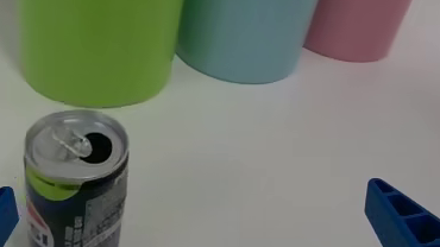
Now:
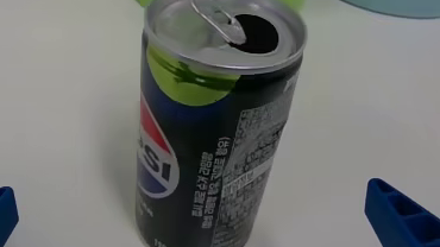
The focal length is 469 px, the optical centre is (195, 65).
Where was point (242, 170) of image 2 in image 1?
[96, 233]
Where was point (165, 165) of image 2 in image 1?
[44, 236]
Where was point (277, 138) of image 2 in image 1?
[120, 208]
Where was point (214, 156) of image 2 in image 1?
[74, 228]
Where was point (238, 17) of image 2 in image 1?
[87, 135]
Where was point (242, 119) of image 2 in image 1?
[88, 205]
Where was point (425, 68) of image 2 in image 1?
[256, 126]
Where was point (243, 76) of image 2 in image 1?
[84, 182]
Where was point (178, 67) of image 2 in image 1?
[45, 178]
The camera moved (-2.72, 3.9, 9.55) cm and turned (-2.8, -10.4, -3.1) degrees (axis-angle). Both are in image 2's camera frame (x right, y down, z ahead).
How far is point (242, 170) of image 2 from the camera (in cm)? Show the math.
Match in image 1: (96, 233)
Lens distortion: small
With the camera's turn undone = (96, 233) rotated by (2.8, 10.4, 3.1) degrees = (175, 201)
Parallax in x = 175 - 242 = -67 px
Pixels from centre = 175 - 195 = -20 px
Depth = (focal length * move right - pixels from centre * move ahead) / parallax = (469 * (-2.72) - (-20) * 9.55) / (-67) = (-1275.68 - (-191)) / (-67) = -1084.68 / (-67) = 16.2 cm
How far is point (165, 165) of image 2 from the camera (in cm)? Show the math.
Match in image 1: (44, 236)
Lens distortion: small
With the camera's turn undone = (44, 236) rotated by (2.8, 10.4, 3.1) degrees = (127, 198)
Parallax in x = 127 - 165 = -38 px
Pixels from centre = 127 - 195 = -68 px
Depth = (focal length * move right - pixels from centre * move ahead) / parallax = (469 * (-2.72) - (-68) * 9.55) / (-38) = (-1275.68 - (-649.4)) / (-38) = -626.28 / (-38) = 16.5 cm
